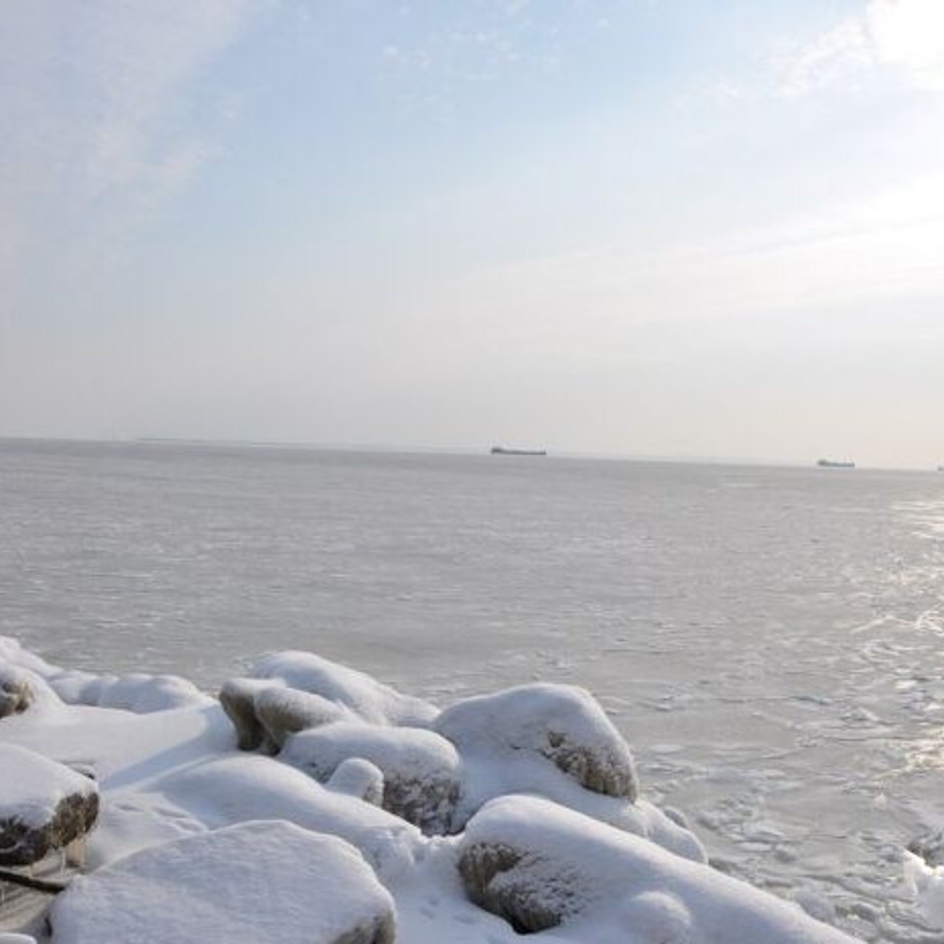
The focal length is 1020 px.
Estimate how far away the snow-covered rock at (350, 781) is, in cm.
556.6
